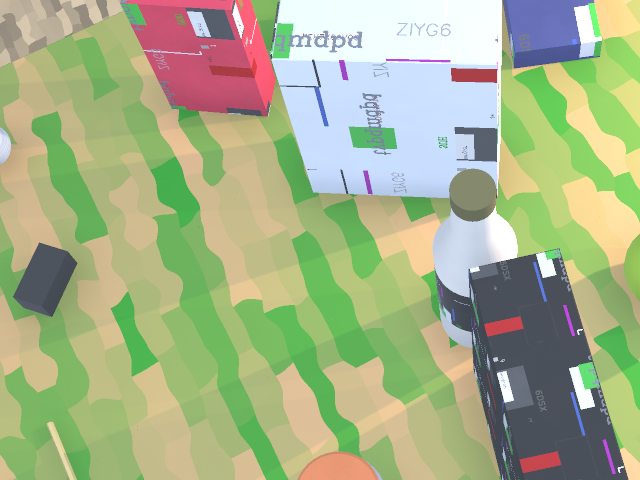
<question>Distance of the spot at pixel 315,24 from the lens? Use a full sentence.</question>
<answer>The spot at pixel 315,24 lies at roughly 84.9 centimeters from the camera.</answer>
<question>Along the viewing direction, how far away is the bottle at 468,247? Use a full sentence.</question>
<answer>The photo places the bottle at 468,247 at a depth of 80.9 centimeters.</answer>
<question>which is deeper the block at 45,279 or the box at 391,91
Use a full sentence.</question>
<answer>Ranking the block at 45,279 and the box at 391,91 by depth, the farther comes out as the block.</answer>
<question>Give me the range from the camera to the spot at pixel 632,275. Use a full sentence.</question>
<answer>The distance between the lens and the spot at pixel 632,275 is 92.1 centimeters.</answer>
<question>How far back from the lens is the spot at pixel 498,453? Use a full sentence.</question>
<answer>Judging by eye, the spot at pixel 498,453 is 88.0 centimeters from the camera.</answer>
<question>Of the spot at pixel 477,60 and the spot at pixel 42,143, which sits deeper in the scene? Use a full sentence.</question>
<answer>Checking the spot at pixel 477,60 against the spot at pixel 42,143, the farther from the camera turns out to be the spot at pixel 42,143.</answer>
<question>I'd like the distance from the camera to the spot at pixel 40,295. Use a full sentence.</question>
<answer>The distance from the camera to the spot at pixel 40,295 is 100.4 centimeters.</answer>
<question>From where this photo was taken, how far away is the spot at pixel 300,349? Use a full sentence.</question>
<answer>The spot at pixel 300,349 is at a depth of 98.2 centimeters.</answer>
